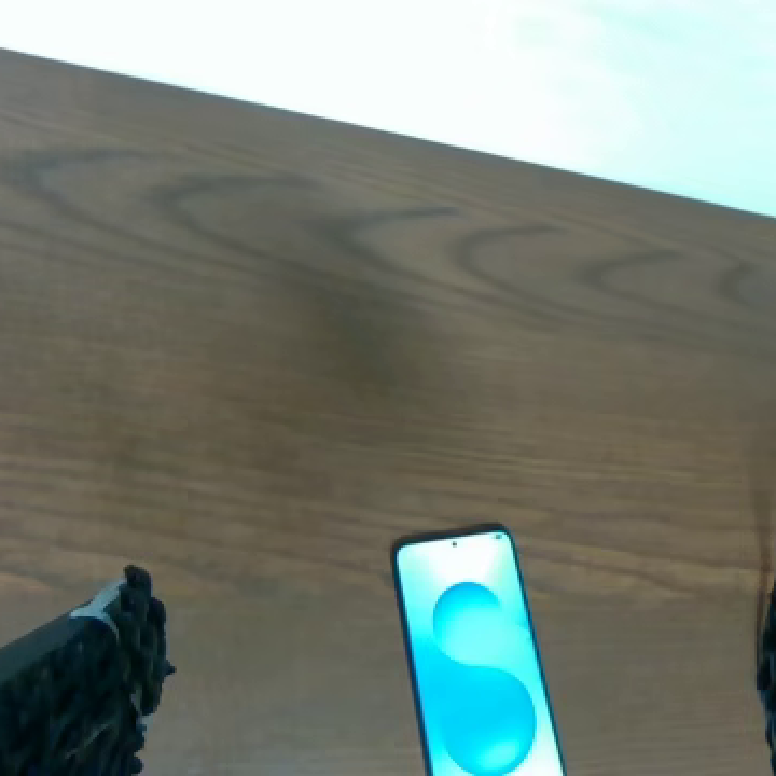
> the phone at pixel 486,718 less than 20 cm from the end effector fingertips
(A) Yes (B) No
B
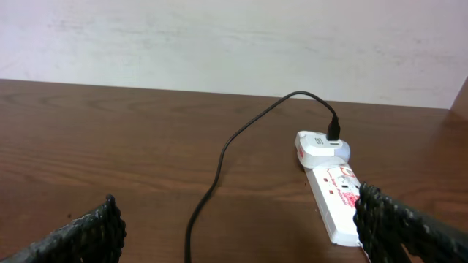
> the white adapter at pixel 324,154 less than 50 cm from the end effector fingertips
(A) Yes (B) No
A
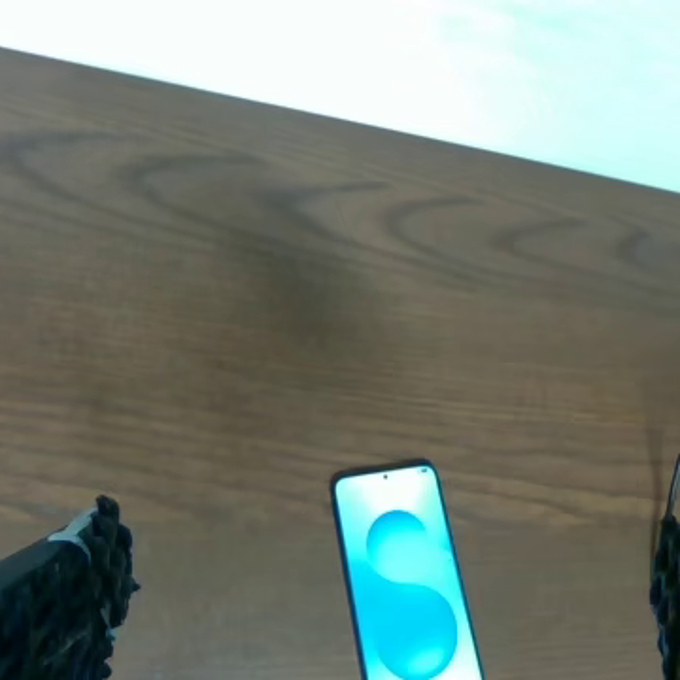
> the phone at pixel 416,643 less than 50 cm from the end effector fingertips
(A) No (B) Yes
B
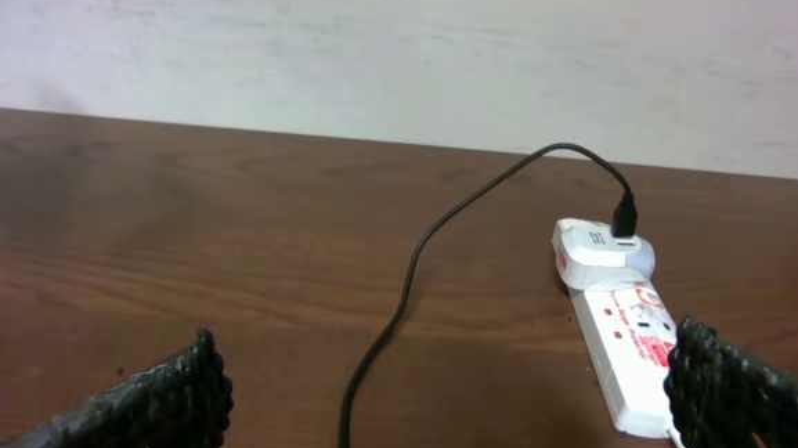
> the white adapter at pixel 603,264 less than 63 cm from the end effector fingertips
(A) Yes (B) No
A
